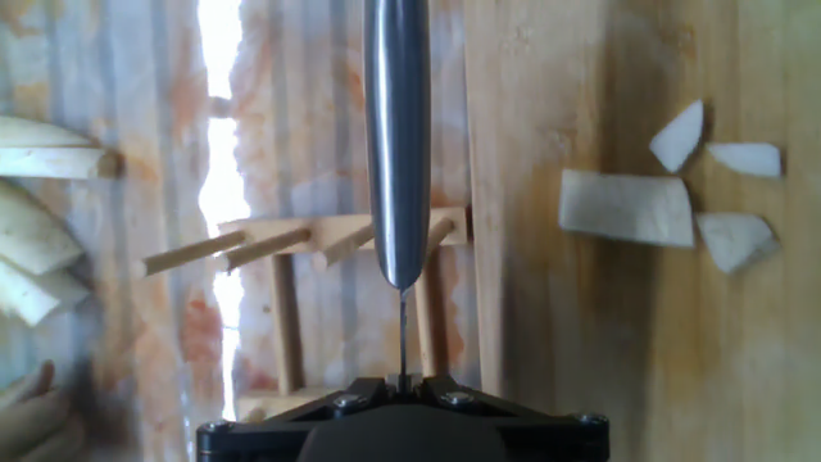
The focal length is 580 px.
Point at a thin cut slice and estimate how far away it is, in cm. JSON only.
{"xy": [625, 207], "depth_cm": 29.5}
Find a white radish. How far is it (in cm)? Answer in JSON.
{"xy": [674, 143], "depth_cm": 29.7}
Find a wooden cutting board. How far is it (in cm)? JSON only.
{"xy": [662, 344], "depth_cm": 31.4}
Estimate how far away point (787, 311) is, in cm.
29.9
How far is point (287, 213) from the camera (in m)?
0.367
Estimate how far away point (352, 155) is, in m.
0.355
